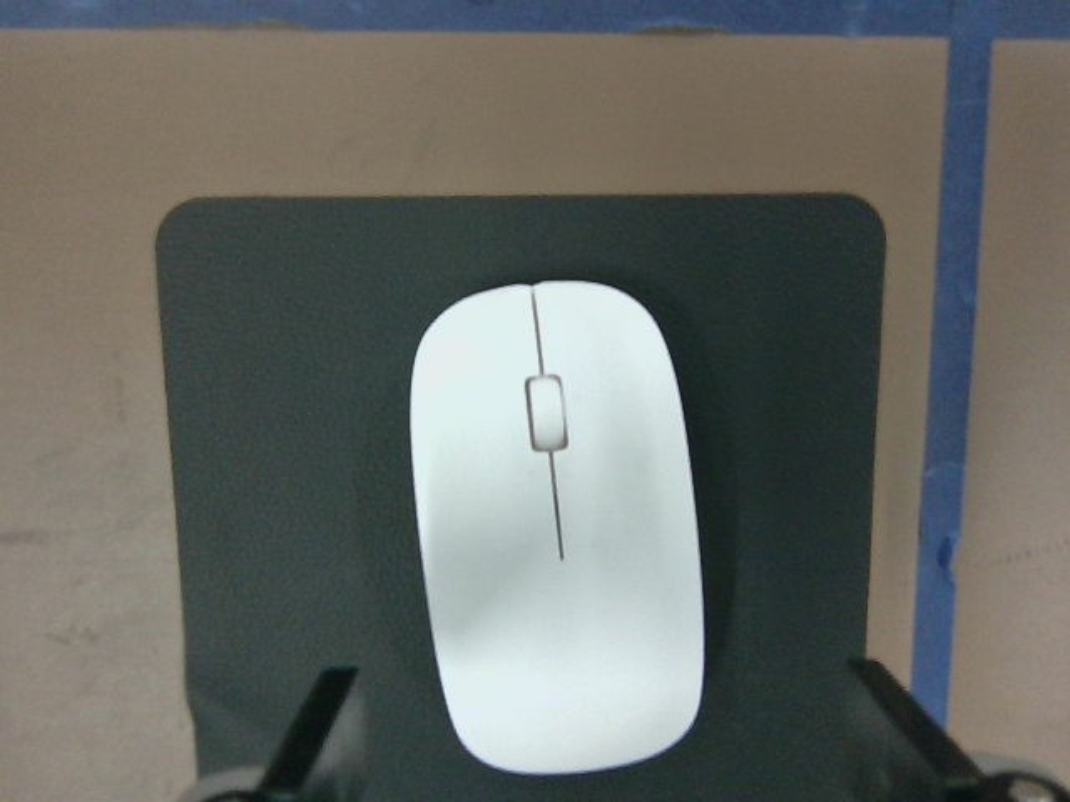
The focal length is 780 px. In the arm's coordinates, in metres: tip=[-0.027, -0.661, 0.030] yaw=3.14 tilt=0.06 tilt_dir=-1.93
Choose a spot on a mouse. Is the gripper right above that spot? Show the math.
Mouse: pixel (554, 518)
Spot straight below the gripper: (592, 667)
Error right in the picture ≈ -0.008 m
Error up in the picture ≈ 0.033 m
Picture right, in the arm's axes = (cos(yaw), sin(yaw)) = (cos(3.14), sin(3.14)) = (-1.000, 0.002)
Picture up, in the arm's axes = (-sin(yaw), cos(yaw)) = (-0.002, -1.000)
Move = error right × picture right + error up × picture up = -0.008 × (-1.000, 0.002) + 0.033 × (-0.002, -1.000) = (0.008, -0.033) m
New position = tip + move = (-0.027, -0.661) + (0.008, -0.033) = (-0.019, -0.694) m
Distance to move = √(0.008² + (-0.033)²) = 0.034 m
Lined up (within 0.02 m)? 0.034 ≥ 0.02, so no
